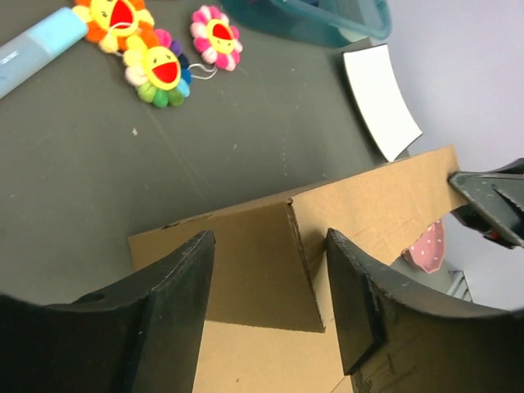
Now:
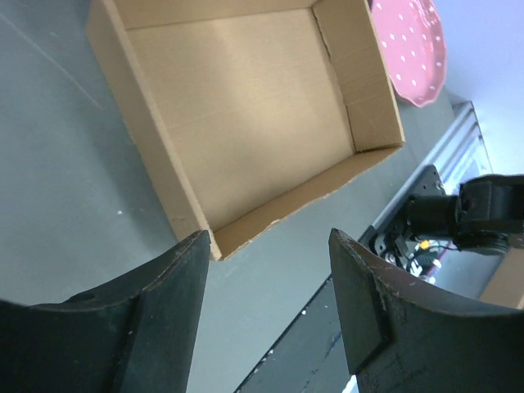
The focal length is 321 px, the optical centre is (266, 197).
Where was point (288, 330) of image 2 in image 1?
out of view
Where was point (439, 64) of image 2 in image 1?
[439, 240]
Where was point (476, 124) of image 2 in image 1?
[468, 290]
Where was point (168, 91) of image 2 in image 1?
hidden
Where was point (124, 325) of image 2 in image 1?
on the gripper
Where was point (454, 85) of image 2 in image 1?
[449, 256]
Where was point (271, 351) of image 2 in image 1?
out of view
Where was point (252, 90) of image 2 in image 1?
hidden
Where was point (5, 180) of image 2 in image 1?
hidden
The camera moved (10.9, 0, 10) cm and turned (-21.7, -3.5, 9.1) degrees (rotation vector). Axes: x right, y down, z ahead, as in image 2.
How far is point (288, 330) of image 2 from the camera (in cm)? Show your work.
In image 1: out of view, so can't triangulate
Depth by eye ≈ 32.9 cm
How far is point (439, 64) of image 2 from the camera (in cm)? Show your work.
In image 1: (439, 240)
Lens distortion: small
With the camera's turn undone = (439, 240) rotated by (21.7, 3.5, -9.1) degrees = (468, 84)
Parallax in x = 468 - 439 = 29 px
Pixels from centre = 468 - 266 = 202 px
Depth = (focal length · move right - pixels from centre · move ahead) / parallax = (321 · 10.9 - 202 · 10) / 29 = (3498.9 - 2020) / 29 = 1478.9 / 29 = 51.0 cm
